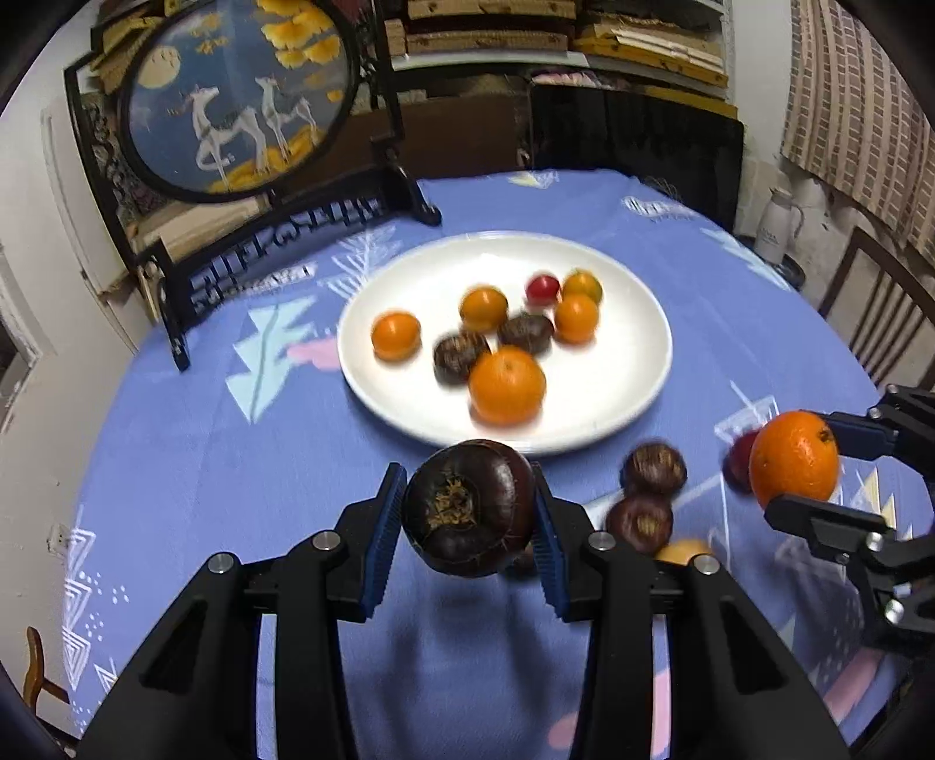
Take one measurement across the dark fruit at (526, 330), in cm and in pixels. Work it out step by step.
Actual size ≈ 3.7 cm
Edges: (503, 323), (551, 339)
Apparent size = √((551 - 503)² + (339 - 323)²) = 51 px
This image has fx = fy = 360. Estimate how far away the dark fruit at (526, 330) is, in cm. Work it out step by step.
Distance = focal length × actual size / apparent size = 360 × 3.7 / 51 = 26.1 cm
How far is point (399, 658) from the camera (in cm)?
14.1
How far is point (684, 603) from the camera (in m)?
0.058
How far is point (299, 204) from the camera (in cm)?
38.2
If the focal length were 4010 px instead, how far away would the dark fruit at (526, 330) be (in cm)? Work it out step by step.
Distance = focal length × actual size / apparent size = 4010 × 3.7 / 51 = 290.9 cm
